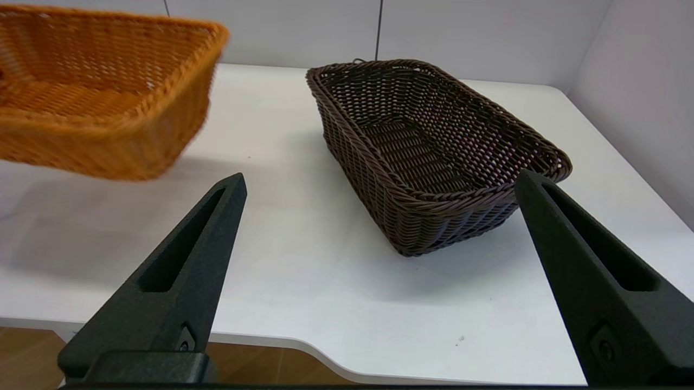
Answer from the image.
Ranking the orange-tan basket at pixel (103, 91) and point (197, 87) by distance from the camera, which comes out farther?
the orange-tan basket at pixel (103, 91)

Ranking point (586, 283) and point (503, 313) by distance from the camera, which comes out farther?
point (503, 313)

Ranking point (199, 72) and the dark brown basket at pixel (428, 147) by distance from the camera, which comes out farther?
the dark brown basket at pixel (428, 147)

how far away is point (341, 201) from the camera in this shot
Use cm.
roughly 39.2 centimetres

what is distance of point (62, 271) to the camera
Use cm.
roughly 30.4 centimetres

